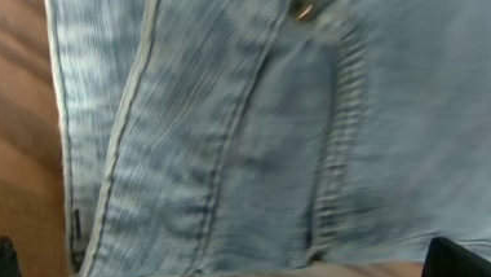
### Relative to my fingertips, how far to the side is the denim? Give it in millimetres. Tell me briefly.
Something like 25 mm to the right.

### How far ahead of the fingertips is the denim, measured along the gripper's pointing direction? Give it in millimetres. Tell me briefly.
73 mm forward.

